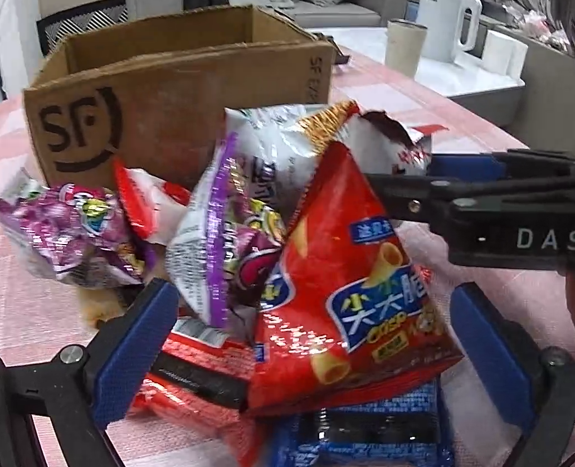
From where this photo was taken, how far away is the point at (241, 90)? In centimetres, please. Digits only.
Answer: 20.8
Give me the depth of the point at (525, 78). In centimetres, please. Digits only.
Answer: 94.3
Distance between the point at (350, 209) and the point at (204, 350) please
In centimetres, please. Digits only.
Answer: 9.7
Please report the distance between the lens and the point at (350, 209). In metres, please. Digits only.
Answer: 0.114
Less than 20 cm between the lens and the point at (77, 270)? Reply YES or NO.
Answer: YES
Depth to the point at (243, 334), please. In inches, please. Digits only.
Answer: 6.3
